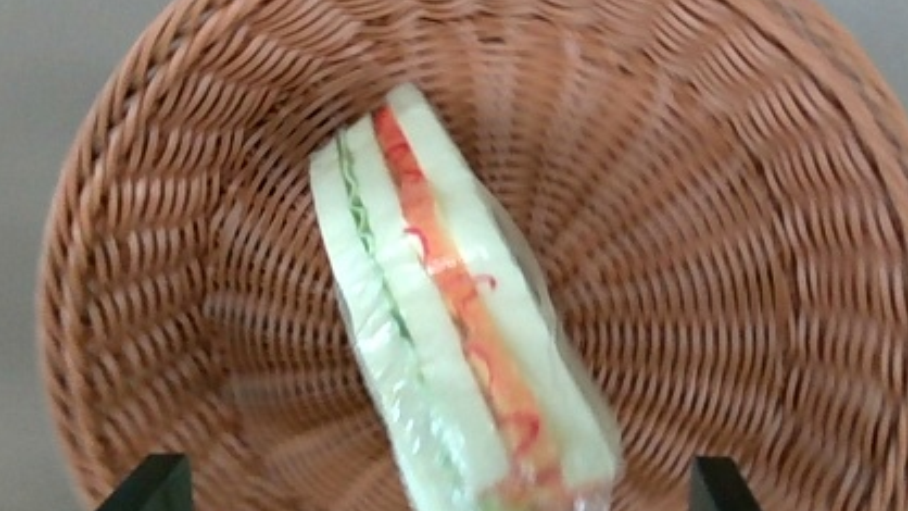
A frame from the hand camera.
Can you tell which is nearer the fingertips, the basket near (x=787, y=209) or the sandwich? -> The sandwich.
